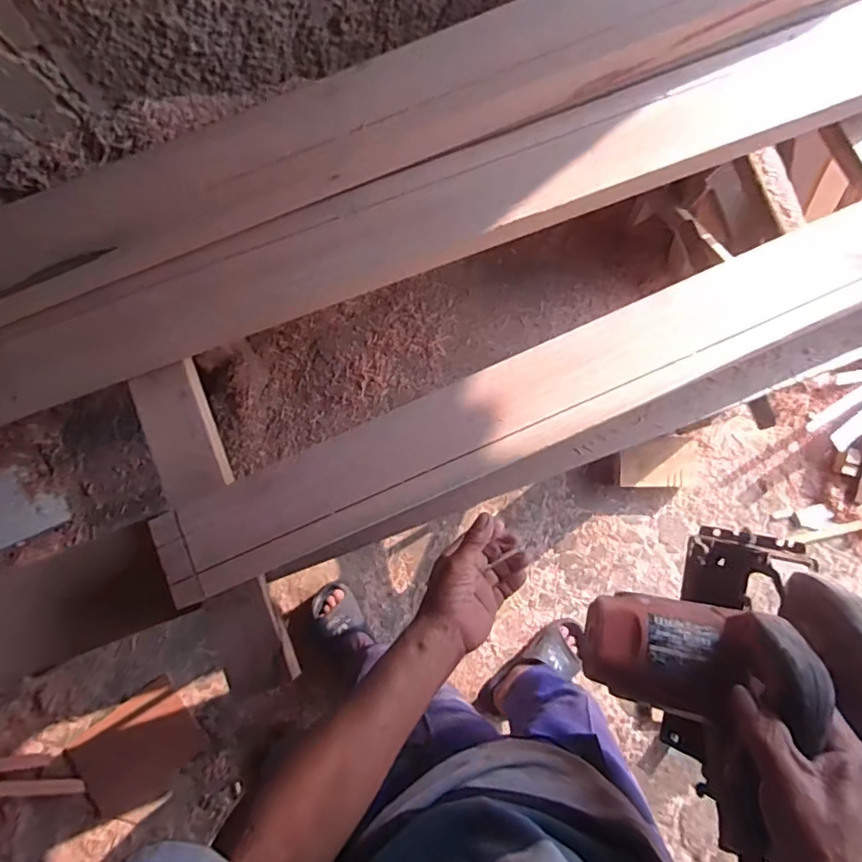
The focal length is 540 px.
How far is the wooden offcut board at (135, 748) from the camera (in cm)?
131.9
